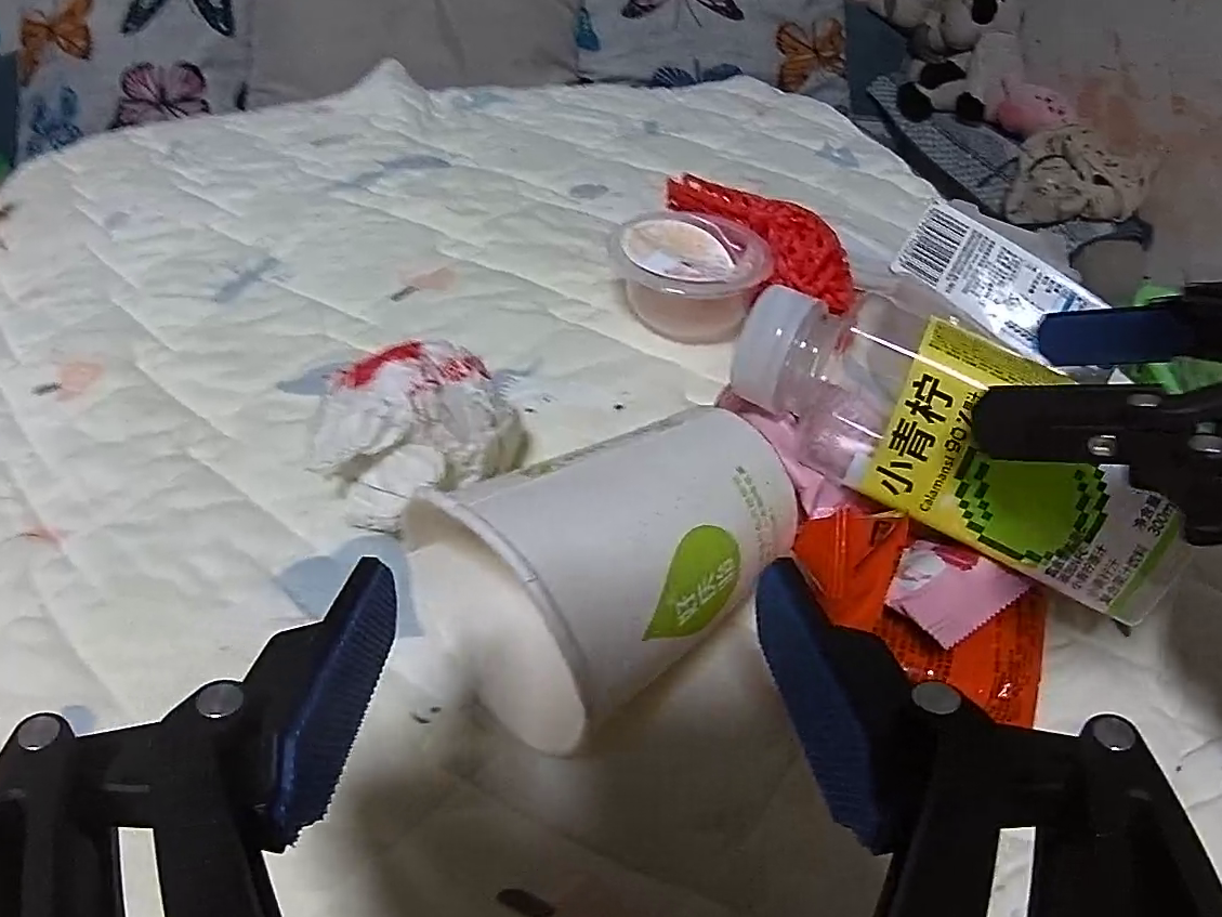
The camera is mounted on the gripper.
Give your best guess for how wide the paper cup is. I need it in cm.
Approximately 5.3 cm
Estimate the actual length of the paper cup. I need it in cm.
Approximately 9.9 cm
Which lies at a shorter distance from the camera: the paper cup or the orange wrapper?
The paper cup
